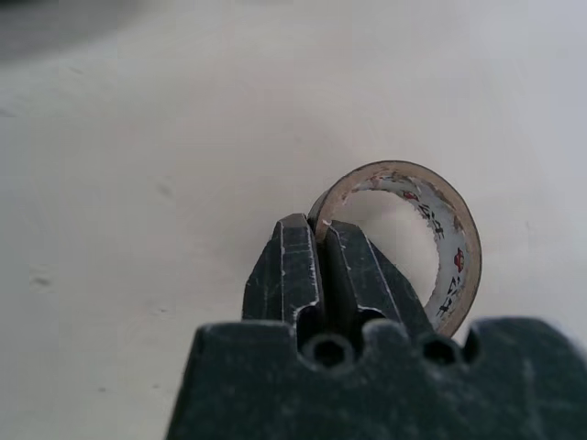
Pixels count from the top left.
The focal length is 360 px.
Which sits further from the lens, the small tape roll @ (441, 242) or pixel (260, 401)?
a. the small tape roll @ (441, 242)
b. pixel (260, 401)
a. the small tape roll @ (441, 242)
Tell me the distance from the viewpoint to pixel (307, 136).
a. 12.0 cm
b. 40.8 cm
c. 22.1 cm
a. 12.0 cm
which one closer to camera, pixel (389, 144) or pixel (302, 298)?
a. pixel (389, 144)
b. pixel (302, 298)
b. pixel (302, 298)
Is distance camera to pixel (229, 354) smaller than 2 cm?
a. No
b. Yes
a. No
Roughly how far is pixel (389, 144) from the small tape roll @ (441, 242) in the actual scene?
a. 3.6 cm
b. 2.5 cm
a. 3.6 cm
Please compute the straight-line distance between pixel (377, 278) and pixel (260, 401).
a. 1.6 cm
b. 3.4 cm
b. 3.4 cm
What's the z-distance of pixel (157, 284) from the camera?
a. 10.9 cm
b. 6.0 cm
a. 10.9 cm
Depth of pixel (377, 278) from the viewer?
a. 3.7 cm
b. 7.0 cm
b. 7.0 cm
